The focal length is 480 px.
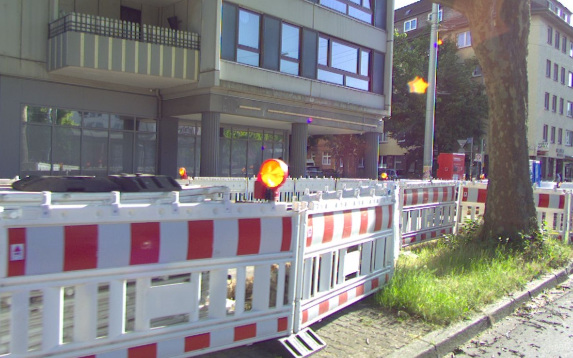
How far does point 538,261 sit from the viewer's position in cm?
718

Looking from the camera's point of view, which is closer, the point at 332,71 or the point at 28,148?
the point at 28,148

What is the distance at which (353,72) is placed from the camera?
20.5 metres

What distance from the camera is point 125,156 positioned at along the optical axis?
15563 millimetres

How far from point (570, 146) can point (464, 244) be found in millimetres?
48365

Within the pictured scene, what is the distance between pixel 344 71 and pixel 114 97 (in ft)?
30.9

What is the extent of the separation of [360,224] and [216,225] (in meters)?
6.27

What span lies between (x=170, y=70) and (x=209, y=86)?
1.33 meters

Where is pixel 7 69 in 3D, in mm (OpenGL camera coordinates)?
(-7837, 2975, -12487)

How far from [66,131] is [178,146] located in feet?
13.8

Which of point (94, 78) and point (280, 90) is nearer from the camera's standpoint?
point (94, 78)

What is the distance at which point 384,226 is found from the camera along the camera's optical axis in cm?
549

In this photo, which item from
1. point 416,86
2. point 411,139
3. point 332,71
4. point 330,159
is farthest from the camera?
point 330,159

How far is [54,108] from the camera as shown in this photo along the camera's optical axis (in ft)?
44.8

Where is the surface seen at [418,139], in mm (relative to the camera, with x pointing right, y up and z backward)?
(11013, 3273, -43431)

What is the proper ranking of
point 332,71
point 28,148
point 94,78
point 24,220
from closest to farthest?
point 24,220, point 28,148, point 94,78, point 332,71

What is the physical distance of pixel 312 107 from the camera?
728 inches

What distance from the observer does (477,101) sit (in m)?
40.9

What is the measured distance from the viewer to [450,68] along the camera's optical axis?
41.2 meters

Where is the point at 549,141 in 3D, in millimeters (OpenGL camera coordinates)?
(20960, 2983, -42797)

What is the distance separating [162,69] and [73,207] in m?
12.2

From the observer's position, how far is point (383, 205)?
536 centimetres
